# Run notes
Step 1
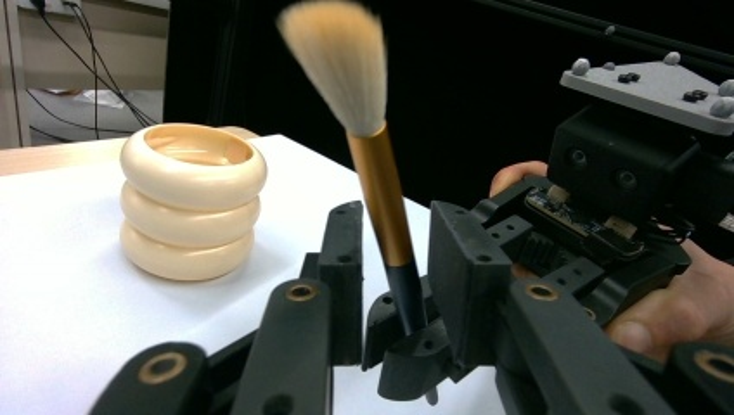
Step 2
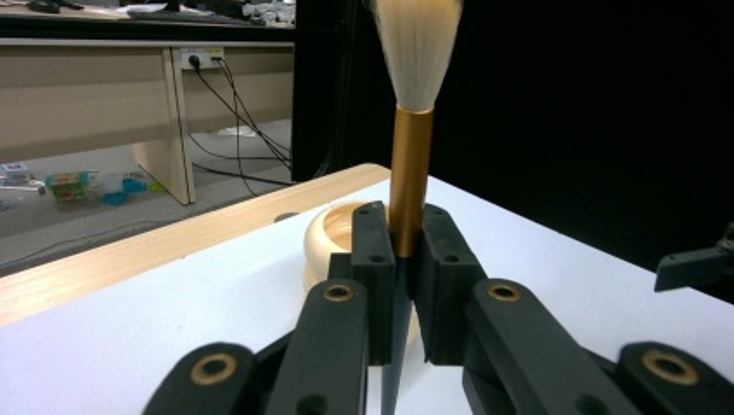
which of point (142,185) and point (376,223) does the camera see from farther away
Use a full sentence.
Depth comparison of point (142,185) and point (376,223): the farther is point (142,185).
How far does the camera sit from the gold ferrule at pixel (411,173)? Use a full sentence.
The gold ferrule at pixel (411,173) appears at a camera distance of 8.8 centimeters.
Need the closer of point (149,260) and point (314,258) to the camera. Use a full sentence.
The nearer to the camera, of point (149,260) and point (314,258), is point (314,258).
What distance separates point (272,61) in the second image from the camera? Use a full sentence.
Looking through the camera, point (272,61) in the second image is about 165.5 centimeters away.
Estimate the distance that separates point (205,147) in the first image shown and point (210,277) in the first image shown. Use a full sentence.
Measured point to point, point (205,147) in the first image shown and point (210,277) in the first image shown are 11.0 centimeters apart.
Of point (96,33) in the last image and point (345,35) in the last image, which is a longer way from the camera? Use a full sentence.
From the camera's viewpoint, the farther of point (96,33) in the last image and point (345,35) in the last image is point (345,35) in the last image.
